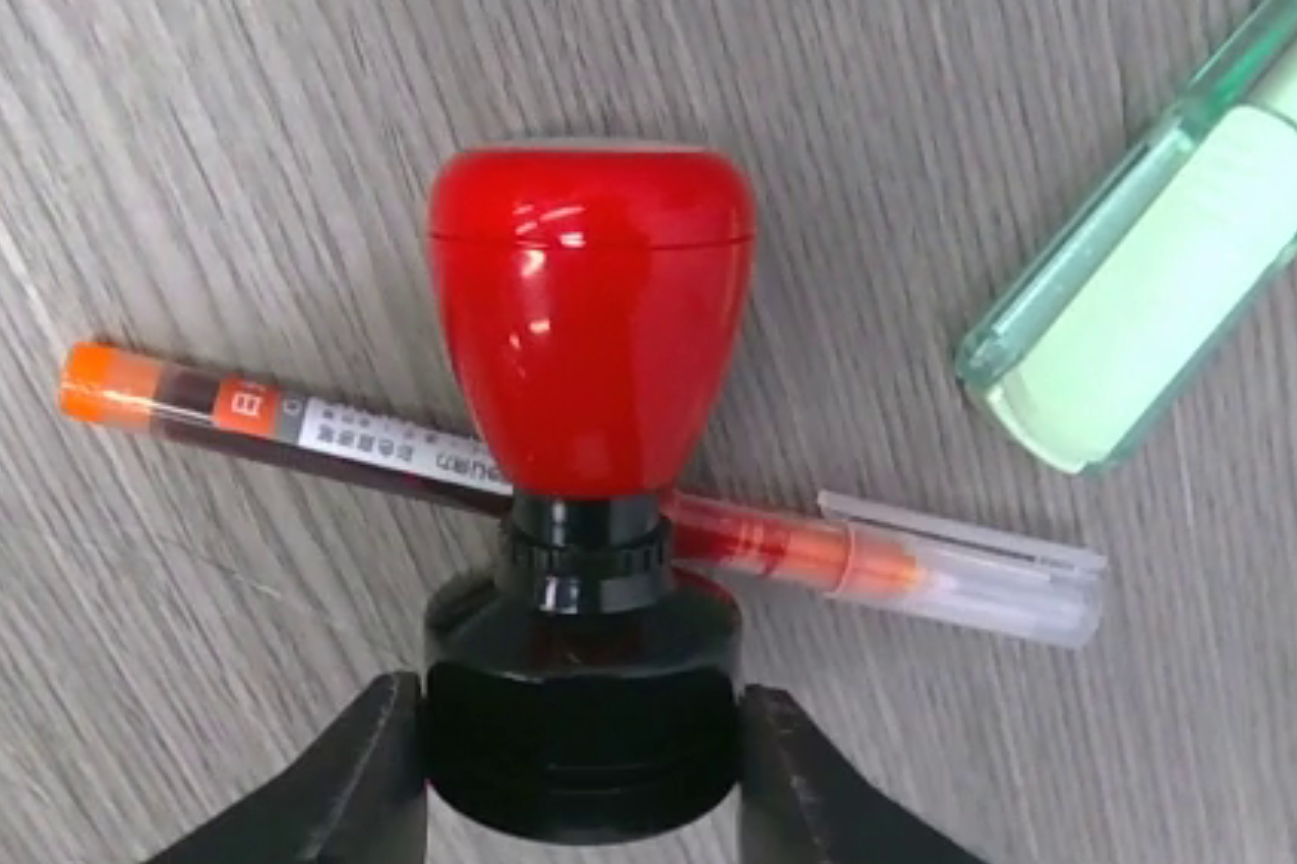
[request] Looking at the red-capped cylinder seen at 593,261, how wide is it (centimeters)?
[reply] 3.3 cm
